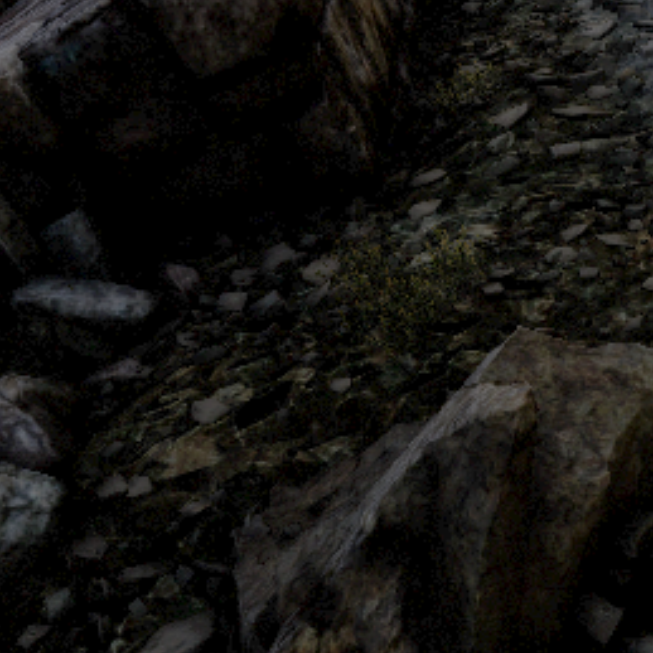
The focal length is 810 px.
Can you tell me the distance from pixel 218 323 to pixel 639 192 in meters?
1.73

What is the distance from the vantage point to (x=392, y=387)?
2.67 meters

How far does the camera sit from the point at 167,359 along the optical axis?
328 cm

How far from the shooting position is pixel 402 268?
3.25 m

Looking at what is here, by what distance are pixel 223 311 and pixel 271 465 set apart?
1078 millimetres

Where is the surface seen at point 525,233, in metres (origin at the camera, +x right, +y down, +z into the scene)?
(0.78, -0.33, 3.24)

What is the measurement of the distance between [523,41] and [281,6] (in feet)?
6.94

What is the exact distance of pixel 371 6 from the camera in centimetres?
497

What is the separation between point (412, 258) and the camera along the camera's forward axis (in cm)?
338

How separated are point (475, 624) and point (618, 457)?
1.89 ft

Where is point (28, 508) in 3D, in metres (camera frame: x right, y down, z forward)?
(-0.89, 0.56, 2.43)

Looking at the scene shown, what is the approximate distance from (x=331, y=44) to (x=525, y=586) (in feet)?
9.99

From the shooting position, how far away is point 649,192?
327 centimetres

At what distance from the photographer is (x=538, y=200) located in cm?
349

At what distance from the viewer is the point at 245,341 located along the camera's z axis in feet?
10.5

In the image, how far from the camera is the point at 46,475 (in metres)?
2.50

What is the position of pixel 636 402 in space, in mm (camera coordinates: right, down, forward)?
(720, 179, 1838)

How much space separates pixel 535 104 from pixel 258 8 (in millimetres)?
1534
